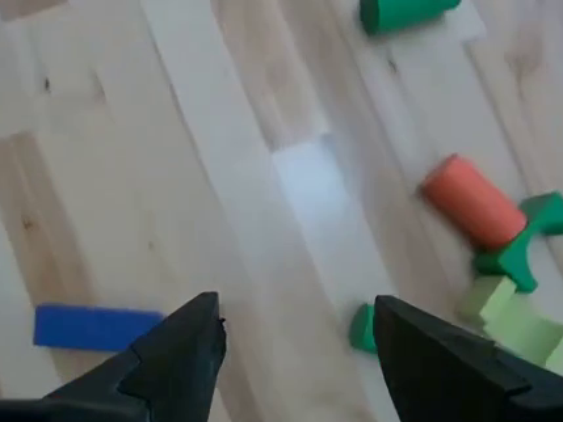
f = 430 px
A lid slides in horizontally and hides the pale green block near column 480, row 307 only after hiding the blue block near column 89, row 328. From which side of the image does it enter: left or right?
Left.
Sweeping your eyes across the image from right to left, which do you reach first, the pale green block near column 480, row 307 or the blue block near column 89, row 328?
The pale green block.
